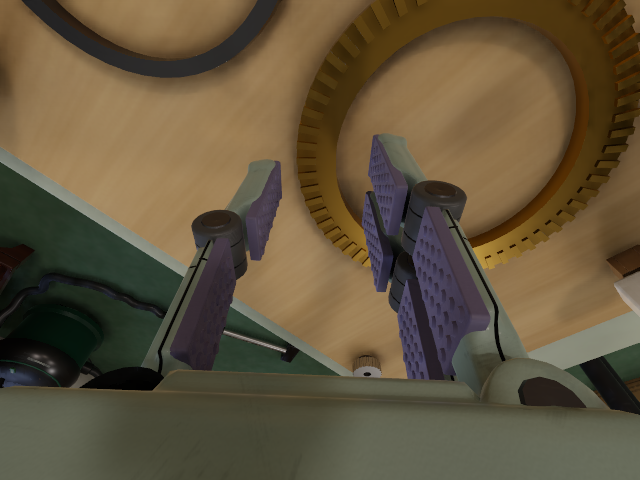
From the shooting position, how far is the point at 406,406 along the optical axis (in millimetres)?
38

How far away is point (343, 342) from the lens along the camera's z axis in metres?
0.27

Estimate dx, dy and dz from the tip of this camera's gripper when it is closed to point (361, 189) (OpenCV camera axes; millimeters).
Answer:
(23, -14, 57)

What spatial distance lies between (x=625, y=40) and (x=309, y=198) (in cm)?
15.3

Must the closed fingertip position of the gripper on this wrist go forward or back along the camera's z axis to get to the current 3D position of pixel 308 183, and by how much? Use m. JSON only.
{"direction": "forward", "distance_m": 0.045}

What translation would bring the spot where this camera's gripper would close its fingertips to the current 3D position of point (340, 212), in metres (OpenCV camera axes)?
(0.011, 0.000, 0.056)

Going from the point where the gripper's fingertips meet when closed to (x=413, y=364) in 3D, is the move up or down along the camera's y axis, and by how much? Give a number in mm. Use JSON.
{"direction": "down", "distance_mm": 50}

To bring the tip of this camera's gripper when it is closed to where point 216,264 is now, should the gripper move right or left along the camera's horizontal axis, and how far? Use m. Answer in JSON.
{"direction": "left", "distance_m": 0.028}

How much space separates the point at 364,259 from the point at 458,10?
13.3 cm

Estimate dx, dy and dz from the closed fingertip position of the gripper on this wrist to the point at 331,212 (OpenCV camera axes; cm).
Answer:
(0.5, 0.0, 5.6)

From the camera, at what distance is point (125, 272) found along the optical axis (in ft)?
4.24

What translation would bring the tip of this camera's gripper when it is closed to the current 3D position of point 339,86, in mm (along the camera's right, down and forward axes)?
(8, -54, 16)

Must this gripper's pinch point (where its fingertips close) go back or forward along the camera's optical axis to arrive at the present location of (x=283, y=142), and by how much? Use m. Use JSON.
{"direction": "forward", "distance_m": 0.042}

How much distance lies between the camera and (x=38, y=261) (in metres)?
1.27

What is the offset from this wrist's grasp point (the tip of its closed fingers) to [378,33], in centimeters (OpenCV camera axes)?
(2.3, -7.0, 0.3)

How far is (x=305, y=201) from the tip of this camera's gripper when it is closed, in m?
0.05

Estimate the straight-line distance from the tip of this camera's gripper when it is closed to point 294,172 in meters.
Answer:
0.06

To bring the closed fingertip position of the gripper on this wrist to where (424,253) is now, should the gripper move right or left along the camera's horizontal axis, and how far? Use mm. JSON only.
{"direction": "right", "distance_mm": 26}

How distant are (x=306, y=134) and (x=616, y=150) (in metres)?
0.15

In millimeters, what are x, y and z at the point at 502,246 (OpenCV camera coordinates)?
(113, 4, 196)
